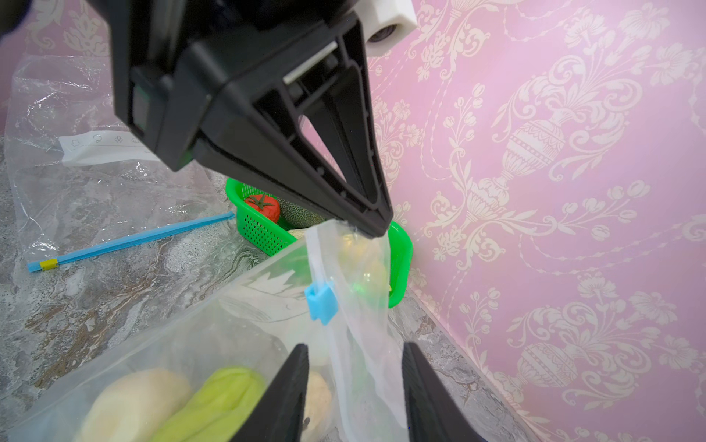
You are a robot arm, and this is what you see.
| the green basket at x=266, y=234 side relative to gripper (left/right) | Left |
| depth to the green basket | 44 cm |
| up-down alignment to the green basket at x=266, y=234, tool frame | Down by 13 cm |
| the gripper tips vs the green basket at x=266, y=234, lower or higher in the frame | Lower |
